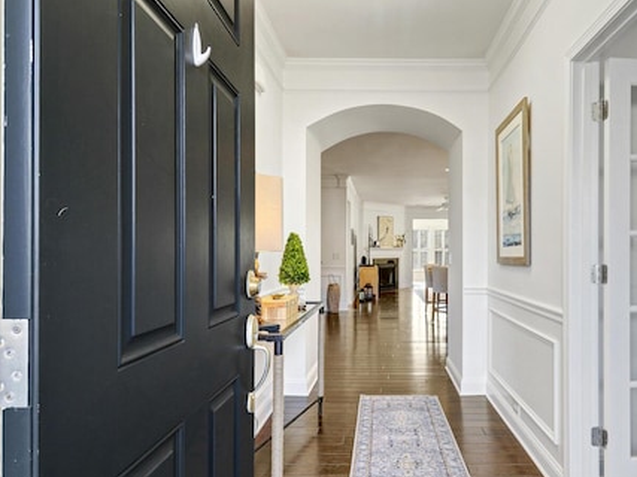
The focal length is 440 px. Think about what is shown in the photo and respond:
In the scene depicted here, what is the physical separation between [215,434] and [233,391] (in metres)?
0.15

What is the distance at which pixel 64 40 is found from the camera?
589mm

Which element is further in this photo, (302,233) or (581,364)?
(302,233)

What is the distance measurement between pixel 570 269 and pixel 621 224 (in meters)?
0.29

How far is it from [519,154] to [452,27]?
3.46ft

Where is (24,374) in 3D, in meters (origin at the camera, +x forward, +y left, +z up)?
(0.53, 0.31, -0.15)

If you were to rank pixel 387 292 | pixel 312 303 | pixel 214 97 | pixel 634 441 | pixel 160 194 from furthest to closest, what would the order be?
pixel 387 292 > pixel 312 303 > pixel 634 441 > pixel 214 97 > pixel 160 194

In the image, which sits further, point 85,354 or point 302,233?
point 302,233

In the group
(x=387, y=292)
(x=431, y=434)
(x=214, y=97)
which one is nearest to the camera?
(x=214, y=97)

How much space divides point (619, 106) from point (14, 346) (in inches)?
87.9

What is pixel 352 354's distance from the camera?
4.96 metres

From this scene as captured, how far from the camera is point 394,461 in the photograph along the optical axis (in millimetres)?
2330

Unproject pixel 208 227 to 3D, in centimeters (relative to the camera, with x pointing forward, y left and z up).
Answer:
(106, 24, 2)

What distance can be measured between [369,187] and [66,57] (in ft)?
31.8

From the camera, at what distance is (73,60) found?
24.0 inches

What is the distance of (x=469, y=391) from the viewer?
133 inches

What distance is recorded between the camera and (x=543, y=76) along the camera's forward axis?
228cm

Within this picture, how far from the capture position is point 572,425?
6.08 feet

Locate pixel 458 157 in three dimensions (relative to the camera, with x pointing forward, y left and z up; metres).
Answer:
(3.71, -1.22, 0.70)

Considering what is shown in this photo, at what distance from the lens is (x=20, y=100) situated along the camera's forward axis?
0.54m

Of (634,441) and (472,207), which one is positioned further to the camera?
(472,207)

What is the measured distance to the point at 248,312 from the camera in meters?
1.32

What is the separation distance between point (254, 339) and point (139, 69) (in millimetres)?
759
